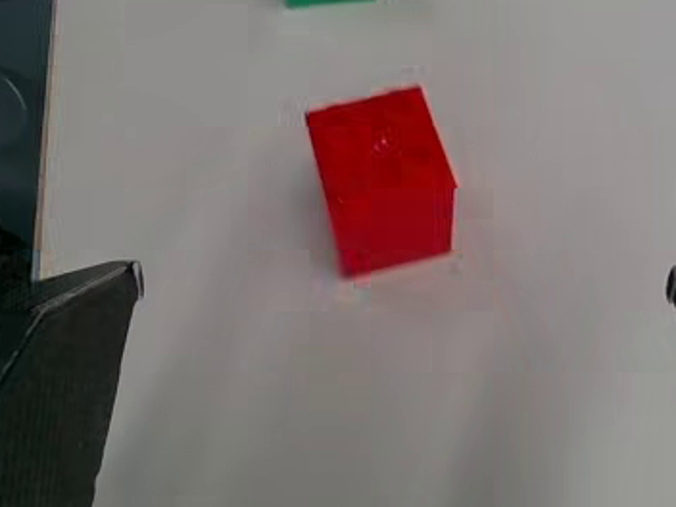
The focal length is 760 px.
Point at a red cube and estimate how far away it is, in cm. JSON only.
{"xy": [385, 171], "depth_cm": 16.8}
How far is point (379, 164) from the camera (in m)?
0.169
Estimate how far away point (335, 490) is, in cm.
17.4
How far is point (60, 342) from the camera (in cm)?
7.5
